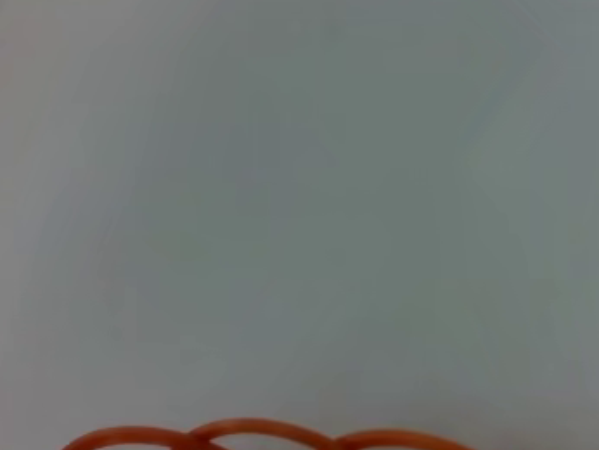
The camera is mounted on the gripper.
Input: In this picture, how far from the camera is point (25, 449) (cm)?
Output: 27.4 centimeters.
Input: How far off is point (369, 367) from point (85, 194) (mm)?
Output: Roughly 99 millimeters.
